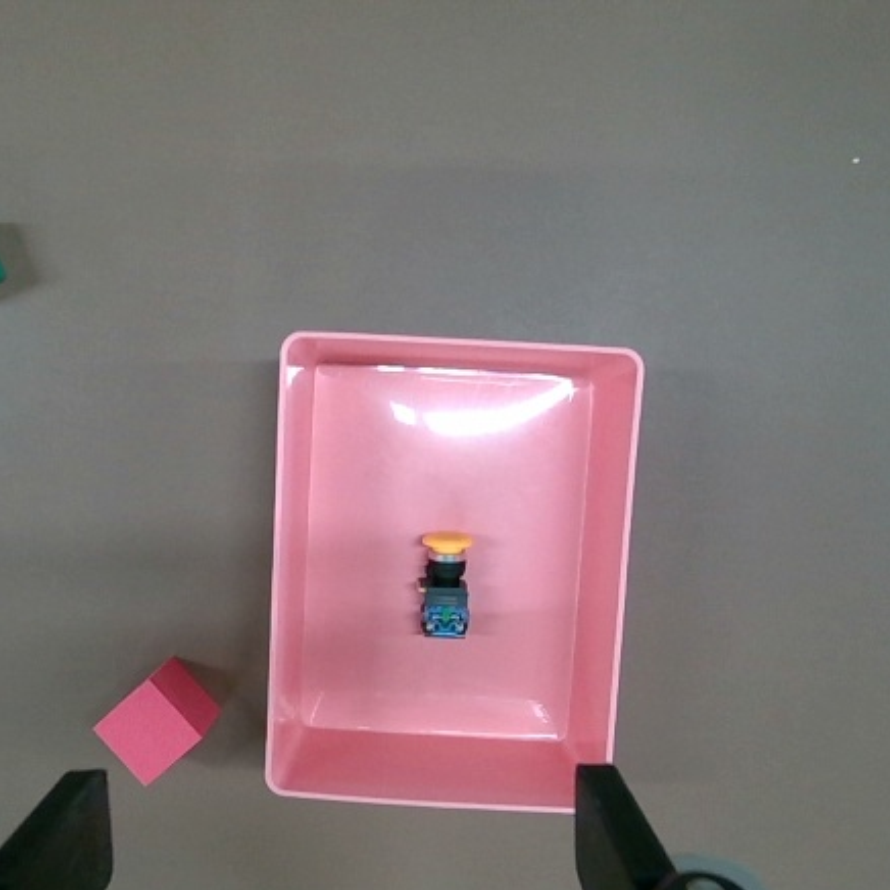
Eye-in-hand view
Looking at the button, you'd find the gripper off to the left in this shot.
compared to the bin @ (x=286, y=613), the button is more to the right in this shot.
